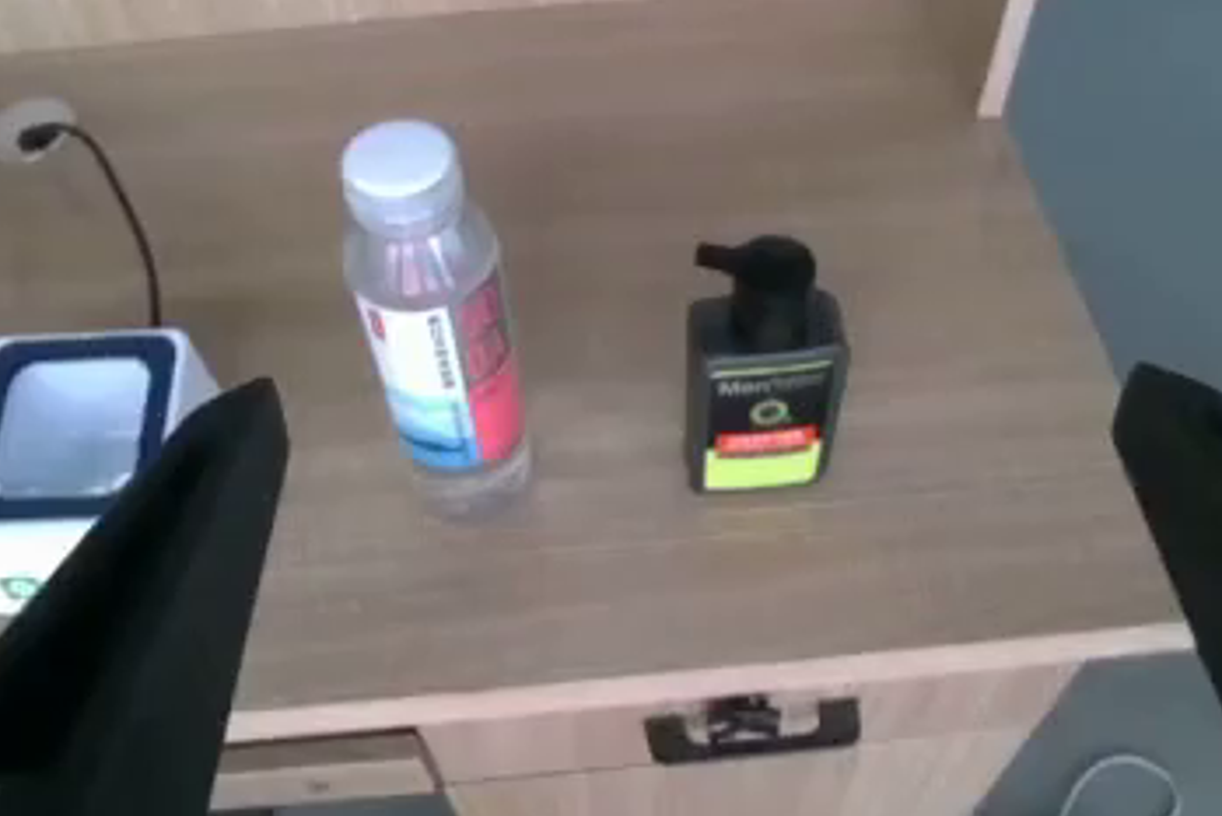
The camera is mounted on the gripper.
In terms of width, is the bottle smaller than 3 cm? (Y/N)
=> N
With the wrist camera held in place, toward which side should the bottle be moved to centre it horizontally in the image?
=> Right
